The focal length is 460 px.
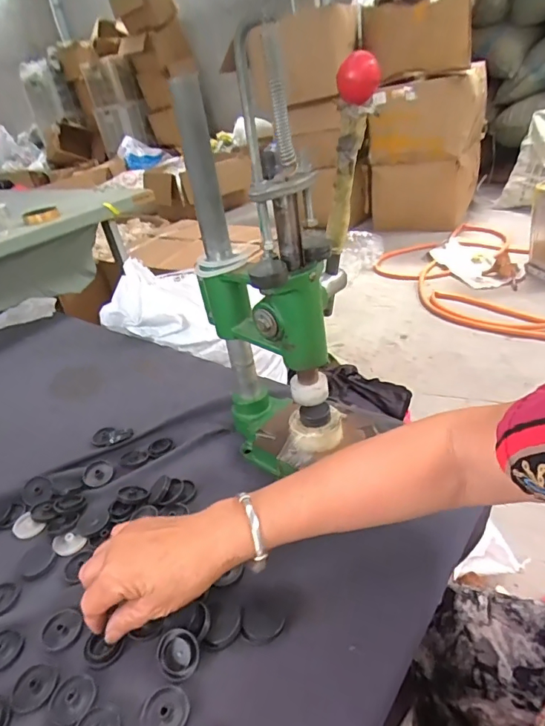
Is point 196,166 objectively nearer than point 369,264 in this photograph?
Yes

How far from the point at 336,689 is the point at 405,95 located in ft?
8.746

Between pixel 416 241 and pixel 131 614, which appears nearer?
pixel 131 614

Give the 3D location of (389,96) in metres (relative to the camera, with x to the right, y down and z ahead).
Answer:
(0.596, -1.357, 2.360)

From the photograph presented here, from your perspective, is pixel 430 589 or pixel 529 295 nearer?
pixel 430 589

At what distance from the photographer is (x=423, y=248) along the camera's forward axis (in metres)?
2.326

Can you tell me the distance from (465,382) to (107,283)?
139.7 cm

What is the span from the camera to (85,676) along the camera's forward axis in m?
0.359

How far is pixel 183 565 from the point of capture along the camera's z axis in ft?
1.096

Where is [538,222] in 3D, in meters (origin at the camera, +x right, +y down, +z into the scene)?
(1.110, -0.587, 1.931)

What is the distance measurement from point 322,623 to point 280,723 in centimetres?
7.3

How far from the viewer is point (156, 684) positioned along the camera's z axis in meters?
0.345

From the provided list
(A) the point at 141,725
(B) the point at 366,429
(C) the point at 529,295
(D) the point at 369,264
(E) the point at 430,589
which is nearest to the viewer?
(A) the point at 141,725

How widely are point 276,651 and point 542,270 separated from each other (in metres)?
2.026

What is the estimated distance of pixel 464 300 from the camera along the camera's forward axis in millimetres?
1853

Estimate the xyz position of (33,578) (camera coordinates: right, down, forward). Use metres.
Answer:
(-0.230, 0.207, 0.444)

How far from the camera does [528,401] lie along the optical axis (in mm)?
310

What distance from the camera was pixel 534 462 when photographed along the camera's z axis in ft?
0.935

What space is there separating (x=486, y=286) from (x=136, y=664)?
77.80 inches

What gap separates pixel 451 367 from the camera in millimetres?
1473

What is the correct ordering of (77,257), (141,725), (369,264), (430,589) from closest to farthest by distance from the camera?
(141,725), (430,589), (77,257), (369,264)

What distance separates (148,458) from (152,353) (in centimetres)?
28.8

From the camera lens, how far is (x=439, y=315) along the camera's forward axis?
1.745m
